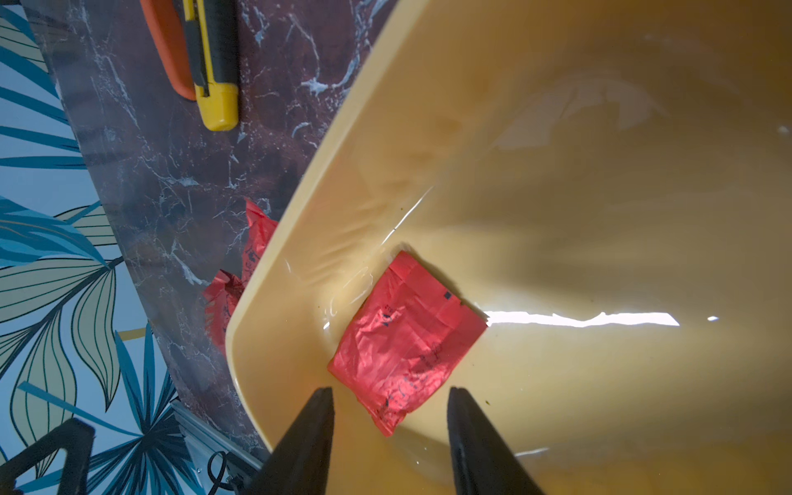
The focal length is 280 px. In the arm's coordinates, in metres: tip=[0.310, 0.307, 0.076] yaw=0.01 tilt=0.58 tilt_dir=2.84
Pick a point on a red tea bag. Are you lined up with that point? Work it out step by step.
Red tea bag: at (411, 334)
Where the gripper would land: (443, 330)
Gap right in the image ≈ -0.016 m
Gap up in the image ≈ -0.006 m
Image right, in the arm's axes = (cos(yaw), sin(yaw)) = (cos(0.01), sin(0.01)) = (1.000, 0.010)
Image up, in the arm's axes = (-sin(yaw), cos(yaw)) = (-0.010, 1.000)
Move = gap right * image right + gap up * image up = -0.016 * (1.000, 0.010) + (-0.006) * (-0.010, 1.000) = (-0.016, -0.006) m
Goal = tip + move = (0.310, 0.307) + (-0.016, -0.006) = (0.294, 0.301) m
Length of the move = sqrt((-0.016)^2 + (-0.006)^2) = 0.017 m
Lined up (within 0.02 m)? 0.017 < 0.02, so yes
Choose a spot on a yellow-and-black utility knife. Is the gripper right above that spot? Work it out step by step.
Yellow-and-black utility knife: at (218, 55)
Where the gripper would land: (443, 330)
Gap right in the image ≈ -0.150 m
Gap up in the image ≈ 0.128 m
Image right, in the arm's axes = (cos(yaw), sin(yaw)) = (cos(0.01), sin(0.01)) = (1.000, 0.010)
Image up, in the arm's axes = (-sin(yaw), cos(yaw)) = (-0.010, 1.000)
Move = gap right * image right + gap up * image up = -0.150 * (1.000, 0.010) + 0.128 * (-0.010, 1.000) = (-0.151, 0.127) m
Goal = tip + move = (0.310, 0.307) + (-0.151, 0.127) = (0.159, 0.434) m
Length of the move = sqrt((-0.151)^2 + 0.127^2) = 0.197 m
Lined up (within 0.02 m)? 0.197 >= 0.02, so no
